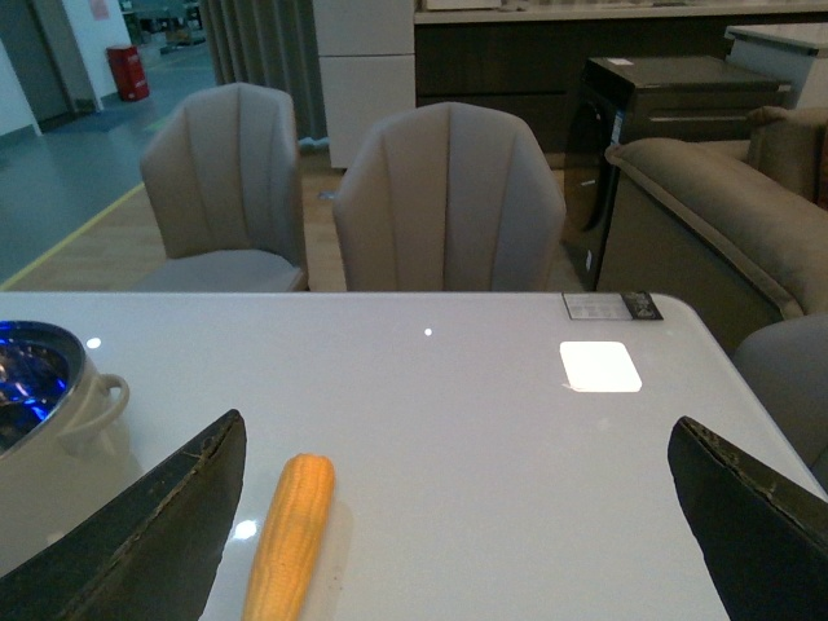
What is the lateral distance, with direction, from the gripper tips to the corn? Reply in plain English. For the corn: 10.4 centimetres left.
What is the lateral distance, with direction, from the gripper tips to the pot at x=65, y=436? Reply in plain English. For the pot: 28.0 centimetres left.
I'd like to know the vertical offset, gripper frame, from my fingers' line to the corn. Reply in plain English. Around 28.0 centimetres down, I think.
